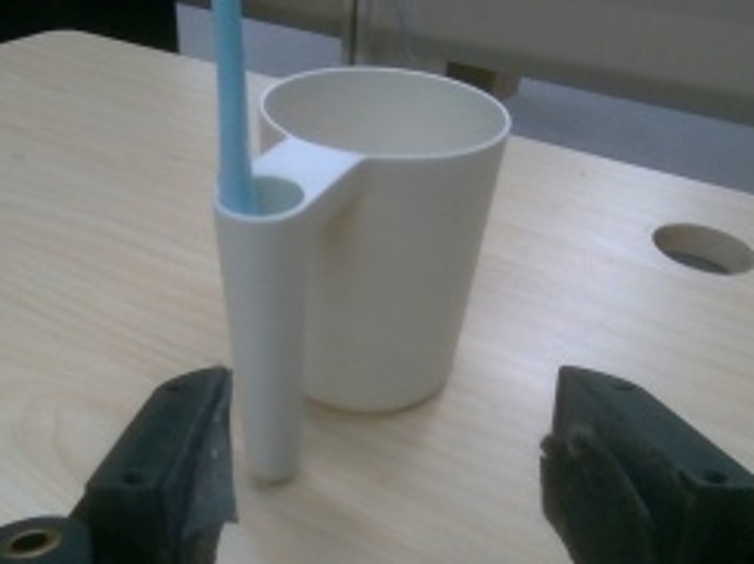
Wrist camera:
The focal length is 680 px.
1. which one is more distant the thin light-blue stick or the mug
The mug
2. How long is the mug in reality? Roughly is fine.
6 inches
